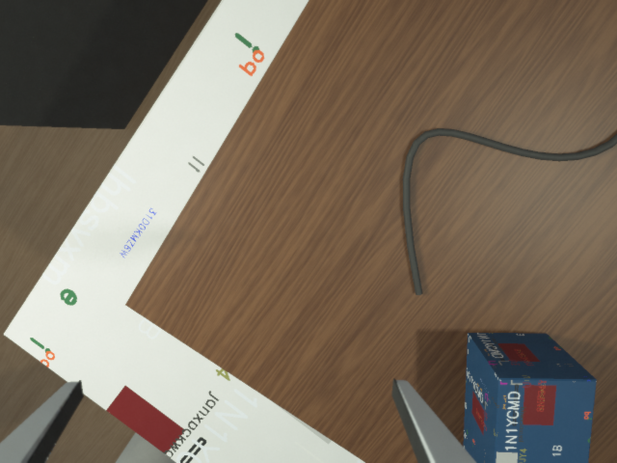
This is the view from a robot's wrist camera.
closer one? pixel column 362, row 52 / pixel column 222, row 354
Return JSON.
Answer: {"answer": "pixel column 362, row 52"}
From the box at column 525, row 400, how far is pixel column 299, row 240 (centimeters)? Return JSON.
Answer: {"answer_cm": 16.8}
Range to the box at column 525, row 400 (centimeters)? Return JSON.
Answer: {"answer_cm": 27.4}
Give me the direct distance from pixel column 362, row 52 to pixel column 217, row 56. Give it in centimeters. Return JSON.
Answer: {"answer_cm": 9.6}
